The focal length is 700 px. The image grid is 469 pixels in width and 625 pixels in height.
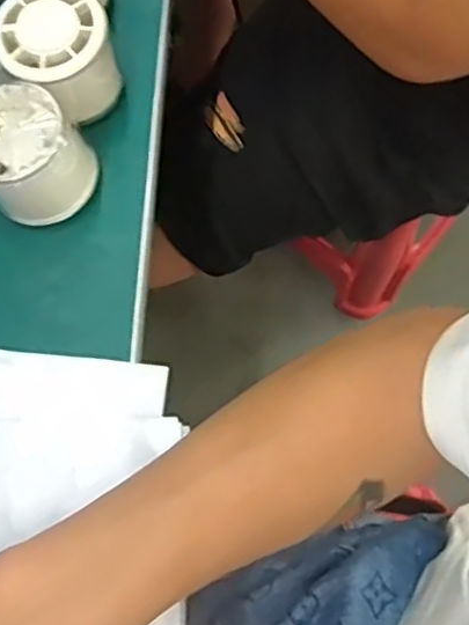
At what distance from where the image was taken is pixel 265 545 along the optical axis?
29.8cm

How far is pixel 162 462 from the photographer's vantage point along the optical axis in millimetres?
299

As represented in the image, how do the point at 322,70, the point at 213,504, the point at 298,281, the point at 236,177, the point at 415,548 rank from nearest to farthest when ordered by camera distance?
the point at 213,504 → the point at 415,548 → the point at 322,70 → the point at 236,177 → the point at 298,281

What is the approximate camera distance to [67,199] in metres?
0.369

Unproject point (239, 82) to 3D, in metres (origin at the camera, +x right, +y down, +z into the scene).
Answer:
(0.004, -0.197, 0.581)

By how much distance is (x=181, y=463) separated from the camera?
30.0 cm

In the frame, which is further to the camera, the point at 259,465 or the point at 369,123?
the point at 369,123

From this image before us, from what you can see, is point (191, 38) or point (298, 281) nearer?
point (191, 38)

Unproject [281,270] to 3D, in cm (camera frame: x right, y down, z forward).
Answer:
(7.4, -6.9, 110.6)

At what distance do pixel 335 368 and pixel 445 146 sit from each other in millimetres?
317

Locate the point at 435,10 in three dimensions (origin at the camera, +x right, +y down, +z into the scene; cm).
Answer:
(10.3, -15.4, 34.4)

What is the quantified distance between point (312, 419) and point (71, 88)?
8.11 inches

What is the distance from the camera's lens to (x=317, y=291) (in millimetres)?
1118

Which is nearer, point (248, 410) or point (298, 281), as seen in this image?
point (248, 410)

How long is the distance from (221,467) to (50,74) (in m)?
0.200

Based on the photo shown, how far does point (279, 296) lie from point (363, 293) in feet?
0.423

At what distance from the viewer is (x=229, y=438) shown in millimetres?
307

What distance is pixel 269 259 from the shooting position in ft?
3.605

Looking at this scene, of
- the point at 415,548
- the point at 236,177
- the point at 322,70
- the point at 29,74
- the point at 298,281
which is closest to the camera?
the point at 29,74

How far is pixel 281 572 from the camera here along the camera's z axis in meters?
0.533

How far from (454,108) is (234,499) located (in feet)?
1.264

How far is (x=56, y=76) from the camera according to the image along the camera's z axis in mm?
330

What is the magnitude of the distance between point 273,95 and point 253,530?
37.3 centimetres
